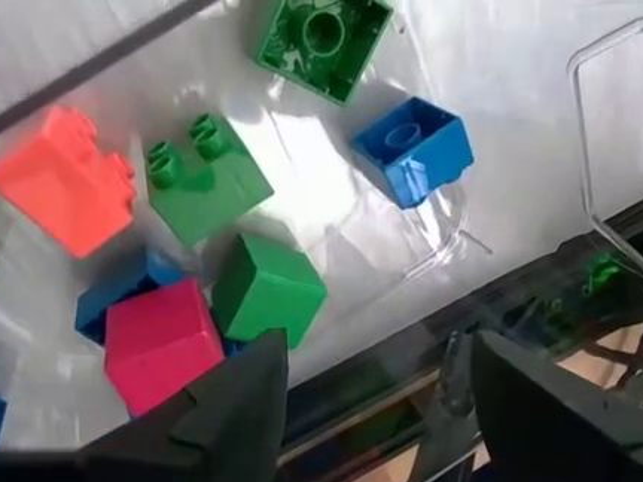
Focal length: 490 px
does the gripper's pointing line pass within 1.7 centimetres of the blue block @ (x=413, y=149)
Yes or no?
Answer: no
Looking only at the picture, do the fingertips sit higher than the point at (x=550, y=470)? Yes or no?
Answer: yes
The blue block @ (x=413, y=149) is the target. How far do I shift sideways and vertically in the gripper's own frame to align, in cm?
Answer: 2 centimetres right; 4 centimetres up
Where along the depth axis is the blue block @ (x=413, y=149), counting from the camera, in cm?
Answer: about 17 centimetres
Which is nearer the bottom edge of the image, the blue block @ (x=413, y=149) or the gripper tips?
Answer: the gripper tips
